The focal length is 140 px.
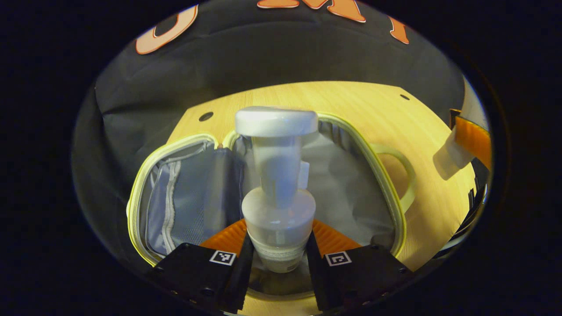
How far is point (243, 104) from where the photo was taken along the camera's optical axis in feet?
1.45

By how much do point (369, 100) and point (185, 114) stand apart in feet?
2.48

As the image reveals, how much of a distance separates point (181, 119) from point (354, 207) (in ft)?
2.23

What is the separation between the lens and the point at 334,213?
0.18 metres

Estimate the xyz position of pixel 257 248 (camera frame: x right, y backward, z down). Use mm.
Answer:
(-19, -95, 83)

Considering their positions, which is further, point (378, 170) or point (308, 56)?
point (308, 56)

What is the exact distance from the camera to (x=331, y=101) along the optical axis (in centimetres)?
39.6

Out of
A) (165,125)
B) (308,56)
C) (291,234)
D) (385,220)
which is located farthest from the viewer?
(165,125)

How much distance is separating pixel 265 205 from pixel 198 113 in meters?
0.56

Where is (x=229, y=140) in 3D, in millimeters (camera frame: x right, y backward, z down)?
(-85, -222, -38)

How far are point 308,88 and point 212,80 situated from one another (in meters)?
0.36

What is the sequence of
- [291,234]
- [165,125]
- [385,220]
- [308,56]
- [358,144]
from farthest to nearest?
[165,125]
[308,56]
[358,144]
[385,220]
[291,234]

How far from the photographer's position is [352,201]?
18.2 centimetres

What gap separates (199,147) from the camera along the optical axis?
0.864 ft

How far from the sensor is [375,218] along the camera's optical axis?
15.3cm

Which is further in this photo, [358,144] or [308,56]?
[308,56]

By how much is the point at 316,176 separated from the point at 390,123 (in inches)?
13.71

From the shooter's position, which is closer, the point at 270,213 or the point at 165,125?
the point at 270,213

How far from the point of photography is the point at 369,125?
0.33 meters

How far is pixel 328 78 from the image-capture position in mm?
469

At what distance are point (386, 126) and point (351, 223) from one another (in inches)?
13.74

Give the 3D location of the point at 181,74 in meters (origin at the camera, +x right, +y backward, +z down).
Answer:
(-0.355, -0.313, -0.352)

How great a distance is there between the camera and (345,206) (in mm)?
180
